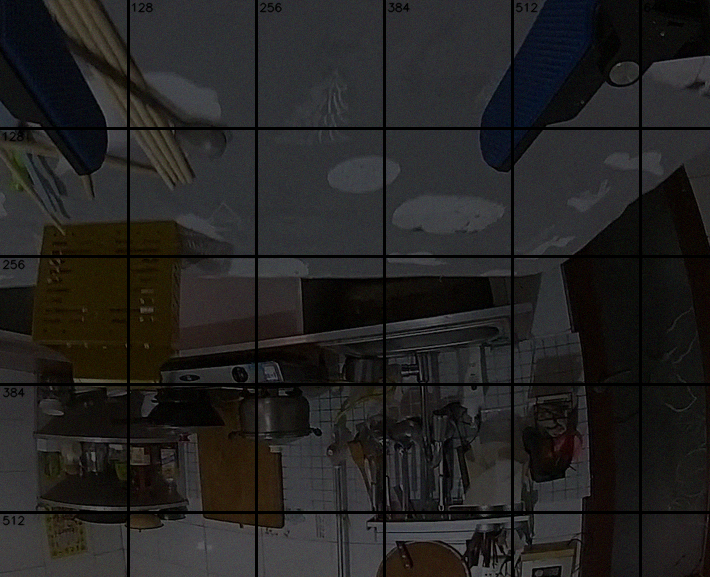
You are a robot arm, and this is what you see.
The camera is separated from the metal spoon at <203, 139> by 29 cm.
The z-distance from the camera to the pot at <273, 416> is 142 cm.
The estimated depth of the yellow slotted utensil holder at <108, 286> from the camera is 40 cm.
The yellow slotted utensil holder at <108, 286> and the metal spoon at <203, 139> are 21 cm apart.
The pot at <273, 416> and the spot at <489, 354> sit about 79 cm from each other.
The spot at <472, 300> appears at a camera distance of 119 cm.
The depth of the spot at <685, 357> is 134 cm.
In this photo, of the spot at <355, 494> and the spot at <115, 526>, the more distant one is the spot at <115, 526>.
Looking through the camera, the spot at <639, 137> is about 31 cm away.
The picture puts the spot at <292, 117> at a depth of 30 cm.
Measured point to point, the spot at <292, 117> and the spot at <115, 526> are 254 cm apart.
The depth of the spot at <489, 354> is 160 cm.
